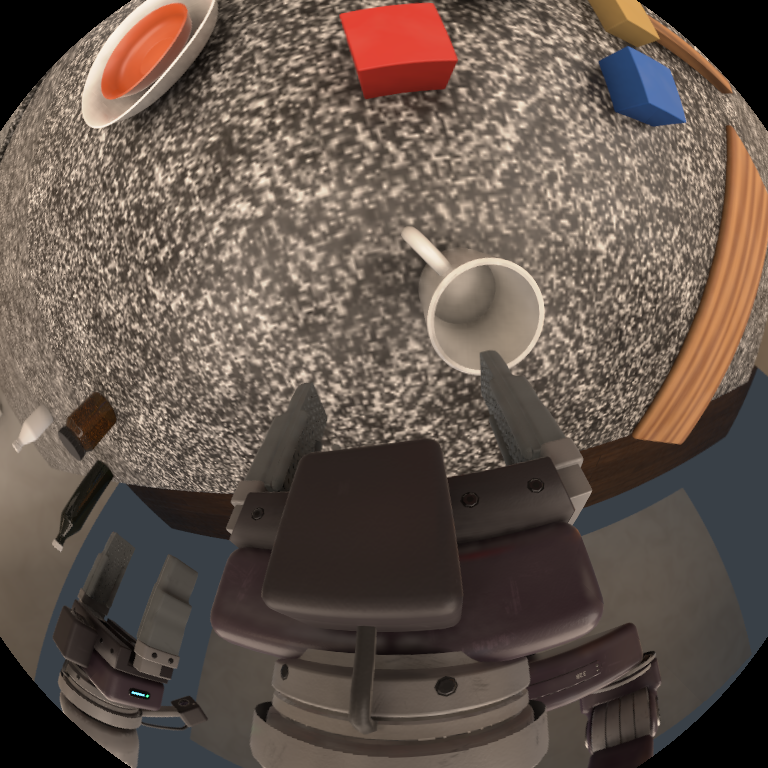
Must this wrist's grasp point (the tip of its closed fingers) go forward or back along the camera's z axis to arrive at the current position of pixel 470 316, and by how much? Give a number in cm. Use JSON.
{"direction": "forward", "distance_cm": 8.9}

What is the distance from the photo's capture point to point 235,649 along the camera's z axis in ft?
6.651

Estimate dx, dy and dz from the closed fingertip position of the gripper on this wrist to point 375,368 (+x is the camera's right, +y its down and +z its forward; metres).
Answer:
(-0.017, -0.018, 0.129)

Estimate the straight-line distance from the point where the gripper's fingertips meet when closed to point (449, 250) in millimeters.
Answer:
130

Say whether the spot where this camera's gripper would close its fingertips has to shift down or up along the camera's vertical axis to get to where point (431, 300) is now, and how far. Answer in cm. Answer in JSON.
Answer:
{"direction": "up", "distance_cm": 5.1}

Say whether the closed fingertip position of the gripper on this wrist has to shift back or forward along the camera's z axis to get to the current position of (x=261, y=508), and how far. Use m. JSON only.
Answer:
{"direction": "back", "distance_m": 0.085}

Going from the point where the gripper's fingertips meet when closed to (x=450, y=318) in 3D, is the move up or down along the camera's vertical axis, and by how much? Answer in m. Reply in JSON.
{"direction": "up", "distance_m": 0.063}

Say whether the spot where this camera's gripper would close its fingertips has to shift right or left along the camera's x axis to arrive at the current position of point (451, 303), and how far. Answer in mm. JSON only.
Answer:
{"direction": "right", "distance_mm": 53}

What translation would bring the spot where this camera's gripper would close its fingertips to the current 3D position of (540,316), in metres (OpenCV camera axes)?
(0.094, -0.046, 0.000)

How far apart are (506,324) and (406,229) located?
109mm

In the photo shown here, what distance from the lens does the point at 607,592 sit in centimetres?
179.7

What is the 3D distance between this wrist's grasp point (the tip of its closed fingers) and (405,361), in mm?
127

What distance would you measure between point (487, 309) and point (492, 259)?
0.107 metres

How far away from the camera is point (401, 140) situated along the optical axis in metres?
0.167

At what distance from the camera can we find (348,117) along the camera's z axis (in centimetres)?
15.4

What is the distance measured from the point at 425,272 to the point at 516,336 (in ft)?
0.288

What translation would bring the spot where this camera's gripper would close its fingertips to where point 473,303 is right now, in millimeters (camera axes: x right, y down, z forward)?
(74, -76, 82)

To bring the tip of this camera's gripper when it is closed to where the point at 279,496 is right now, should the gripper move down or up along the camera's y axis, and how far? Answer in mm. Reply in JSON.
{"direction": "down", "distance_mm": 33}

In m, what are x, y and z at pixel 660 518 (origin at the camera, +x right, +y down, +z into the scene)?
(3.872, 1.883, 2.137)

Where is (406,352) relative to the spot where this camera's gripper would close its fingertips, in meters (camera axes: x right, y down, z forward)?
(0.014, -0.034, 0.118)
